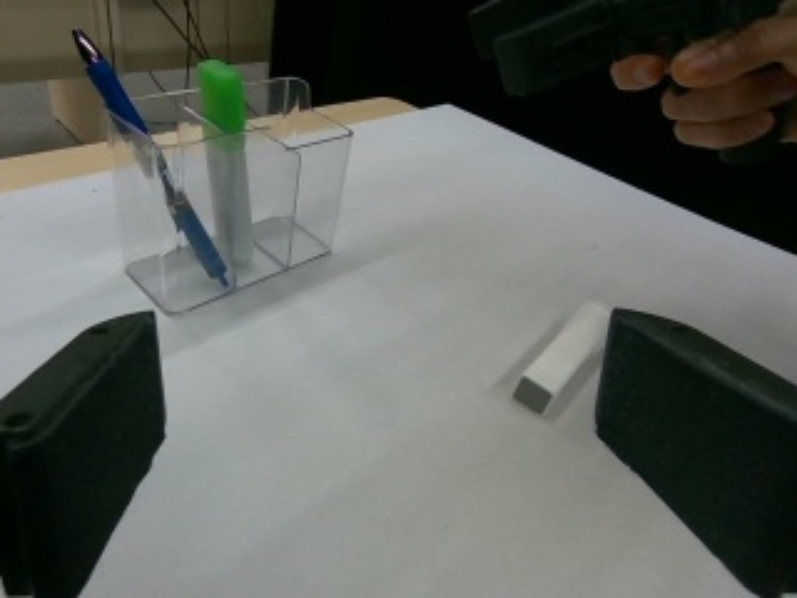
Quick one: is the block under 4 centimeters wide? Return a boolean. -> True
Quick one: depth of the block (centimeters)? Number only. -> 28.9
